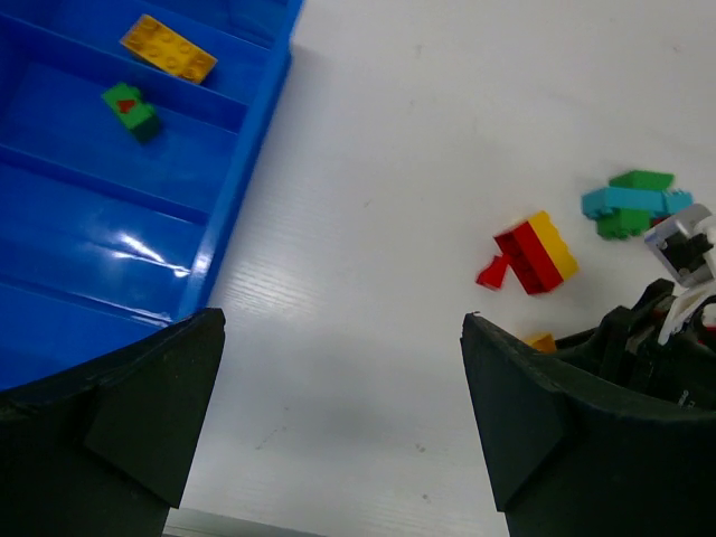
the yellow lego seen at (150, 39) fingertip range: 31.1 cm.
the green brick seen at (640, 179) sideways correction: Right by 26.9 cm.
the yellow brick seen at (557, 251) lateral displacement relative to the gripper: Right by 17.8 cm.
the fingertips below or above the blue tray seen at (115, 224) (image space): Below.
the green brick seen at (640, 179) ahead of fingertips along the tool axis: 24.7 cm.
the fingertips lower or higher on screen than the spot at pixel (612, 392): Higher.
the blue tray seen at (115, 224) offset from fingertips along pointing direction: 15.7 cm.
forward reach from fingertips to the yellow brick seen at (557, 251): 17.6 cm.
